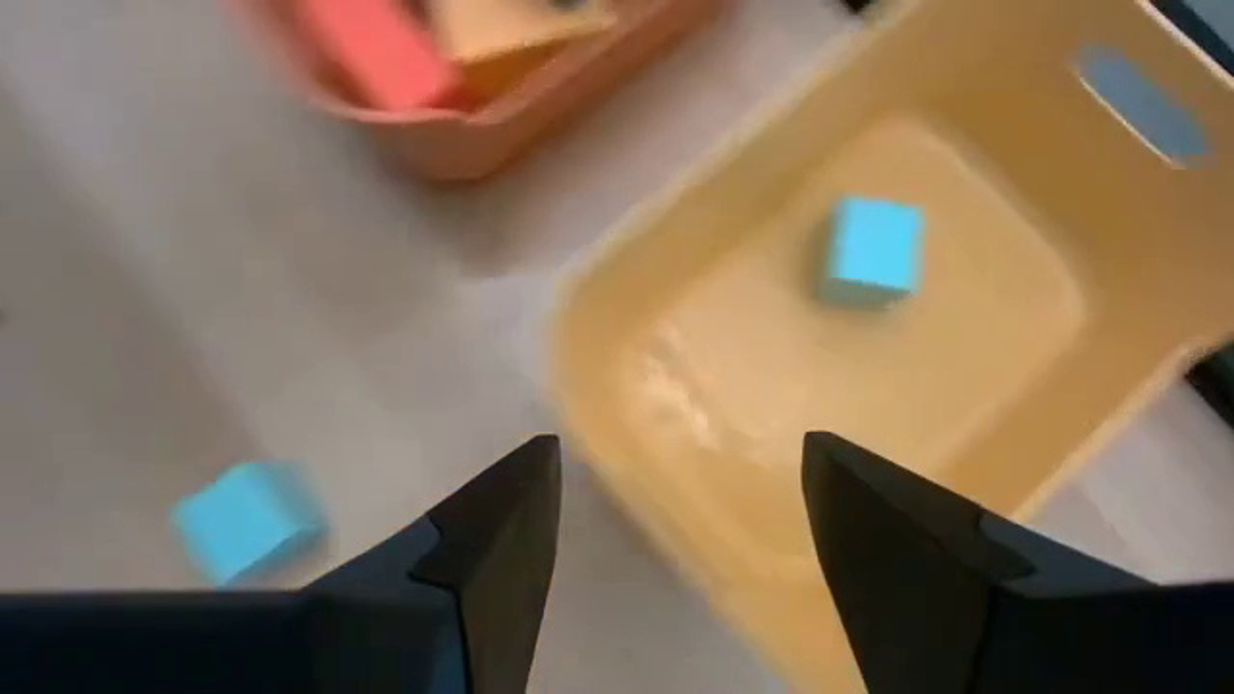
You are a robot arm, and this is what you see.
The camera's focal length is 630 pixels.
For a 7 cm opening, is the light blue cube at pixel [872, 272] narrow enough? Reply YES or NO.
YES.
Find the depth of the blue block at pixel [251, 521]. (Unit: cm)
20.2
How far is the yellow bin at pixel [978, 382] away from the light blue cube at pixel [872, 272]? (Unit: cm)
6.6
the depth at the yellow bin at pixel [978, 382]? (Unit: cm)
23.4
